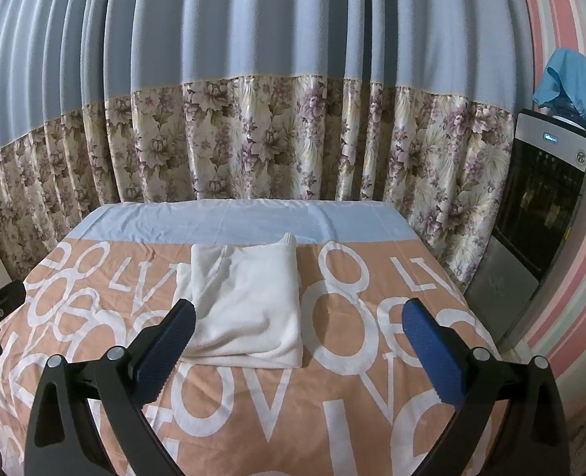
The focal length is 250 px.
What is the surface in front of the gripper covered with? It is covered with a brown cloth that has large pale letters printed on it.
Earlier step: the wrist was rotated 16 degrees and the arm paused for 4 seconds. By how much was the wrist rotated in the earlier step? 16 degrees
From the camera's point of view, which is nearer: the garment near x=246, y=304 or the surface at x=438, y=403? the surface at x=438, y=403
Could you check which is nearer to the camera, the surface at x=442, y=364 or the surface at x=192, y=401? the surface at x=442, y=364
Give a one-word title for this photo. Laundry
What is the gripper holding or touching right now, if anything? Nothing, it looks empty
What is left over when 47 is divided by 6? A remainder of 5
